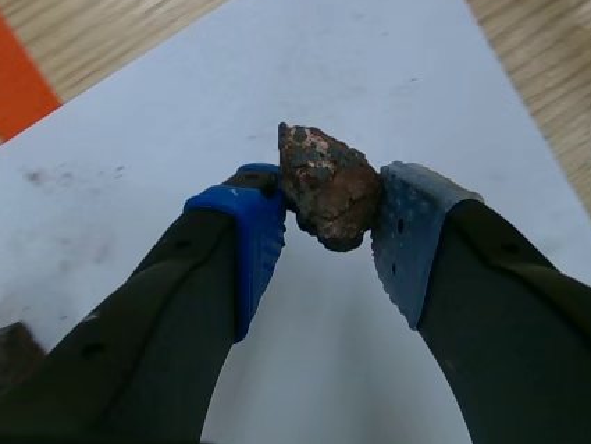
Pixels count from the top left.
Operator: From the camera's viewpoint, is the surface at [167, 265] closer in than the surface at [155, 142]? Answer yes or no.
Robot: yes
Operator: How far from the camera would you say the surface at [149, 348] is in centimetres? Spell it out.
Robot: eight centimetres
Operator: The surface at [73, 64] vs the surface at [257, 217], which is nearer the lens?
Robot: the surface at [257, 217]
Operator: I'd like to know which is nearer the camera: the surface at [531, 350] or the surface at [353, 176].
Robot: the surface at [531, 350]
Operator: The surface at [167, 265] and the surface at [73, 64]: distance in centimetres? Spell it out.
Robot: eight centimetres
